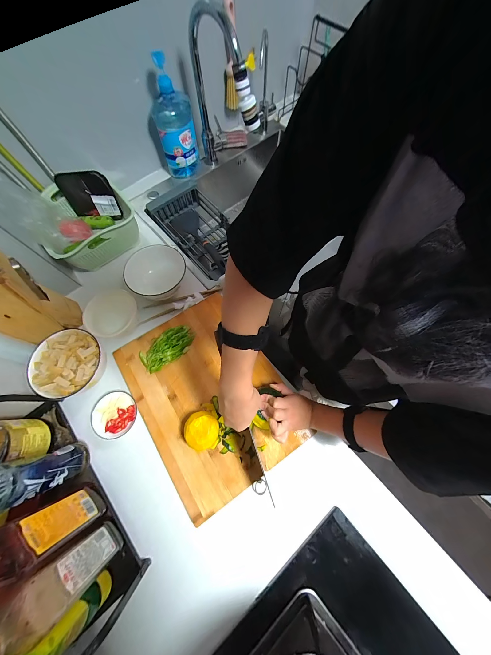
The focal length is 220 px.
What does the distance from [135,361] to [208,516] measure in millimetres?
359

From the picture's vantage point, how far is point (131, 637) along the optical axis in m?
0.371

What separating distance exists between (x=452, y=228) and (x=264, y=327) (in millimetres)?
200

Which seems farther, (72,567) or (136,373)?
(136,373)

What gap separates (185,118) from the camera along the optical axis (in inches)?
26.05

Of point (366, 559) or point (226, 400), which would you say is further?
point (366, 559)

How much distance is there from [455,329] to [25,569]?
1.819 ft

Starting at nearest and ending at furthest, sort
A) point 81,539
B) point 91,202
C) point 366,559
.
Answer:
point 81,539 < point 366,559 < point 91,202

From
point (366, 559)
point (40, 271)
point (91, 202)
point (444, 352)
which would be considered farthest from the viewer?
point (91, 202)

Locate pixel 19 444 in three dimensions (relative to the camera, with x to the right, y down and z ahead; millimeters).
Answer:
(-408, 211, 398)

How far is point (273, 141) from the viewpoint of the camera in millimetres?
869

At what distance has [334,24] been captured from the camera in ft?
2.240

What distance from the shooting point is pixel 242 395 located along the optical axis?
32.2 centimetres

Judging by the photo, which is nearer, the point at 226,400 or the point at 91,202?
the point at 226,400

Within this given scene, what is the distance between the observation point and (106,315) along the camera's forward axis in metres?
0.543

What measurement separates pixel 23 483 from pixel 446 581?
78.0 centimetres

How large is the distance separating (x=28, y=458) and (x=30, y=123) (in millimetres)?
910

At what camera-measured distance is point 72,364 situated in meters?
0.462

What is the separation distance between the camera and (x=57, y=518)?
0.347 metres

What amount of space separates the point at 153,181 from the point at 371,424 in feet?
2.994

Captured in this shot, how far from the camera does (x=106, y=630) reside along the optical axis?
30.2 centimetres

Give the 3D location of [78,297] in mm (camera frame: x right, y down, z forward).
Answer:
(-455, -82, 601)

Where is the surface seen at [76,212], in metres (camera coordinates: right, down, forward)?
(-0.494, -0.337, 0.648)
